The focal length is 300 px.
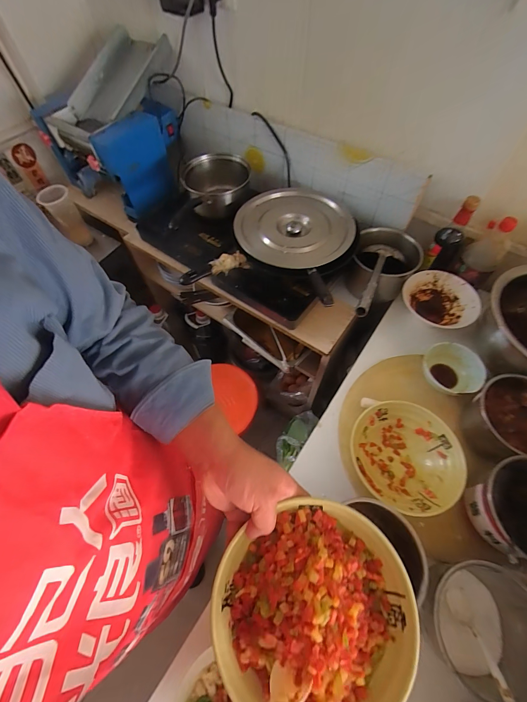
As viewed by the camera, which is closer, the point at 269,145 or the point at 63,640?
the point at 63,640

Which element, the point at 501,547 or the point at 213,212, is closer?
the point at 501,547

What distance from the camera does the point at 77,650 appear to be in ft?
0.653

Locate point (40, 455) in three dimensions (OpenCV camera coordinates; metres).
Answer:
(-0.133, 0.063, 0.181)

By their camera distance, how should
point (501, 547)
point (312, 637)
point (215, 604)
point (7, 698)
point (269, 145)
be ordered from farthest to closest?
point (269, 145), point (501, 547), point (215, 604), point (312, 637), point (7, 698)

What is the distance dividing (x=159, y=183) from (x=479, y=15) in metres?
0.747

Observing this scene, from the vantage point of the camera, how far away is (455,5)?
0.451m

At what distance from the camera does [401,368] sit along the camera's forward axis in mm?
664

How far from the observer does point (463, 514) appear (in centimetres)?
52.7

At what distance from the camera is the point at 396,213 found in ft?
2.410

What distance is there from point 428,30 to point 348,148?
22.4 centimetres

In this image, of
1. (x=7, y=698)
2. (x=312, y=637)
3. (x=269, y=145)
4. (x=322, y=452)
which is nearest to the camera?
(x=7, y=698)

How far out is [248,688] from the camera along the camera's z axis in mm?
278

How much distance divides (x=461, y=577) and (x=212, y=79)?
1211 mm

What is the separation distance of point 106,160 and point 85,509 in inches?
35.49

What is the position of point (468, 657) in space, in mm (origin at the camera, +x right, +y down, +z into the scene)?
(297, 444, 436)

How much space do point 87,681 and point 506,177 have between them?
37.43 inches

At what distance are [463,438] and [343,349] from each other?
16.91 inches

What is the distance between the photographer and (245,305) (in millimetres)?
772

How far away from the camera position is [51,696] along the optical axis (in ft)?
0.605

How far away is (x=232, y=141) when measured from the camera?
837mm

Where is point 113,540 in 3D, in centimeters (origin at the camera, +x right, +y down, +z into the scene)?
(-11.1, 14.2, 22.5)

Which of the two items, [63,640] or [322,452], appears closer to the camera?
[63,640]
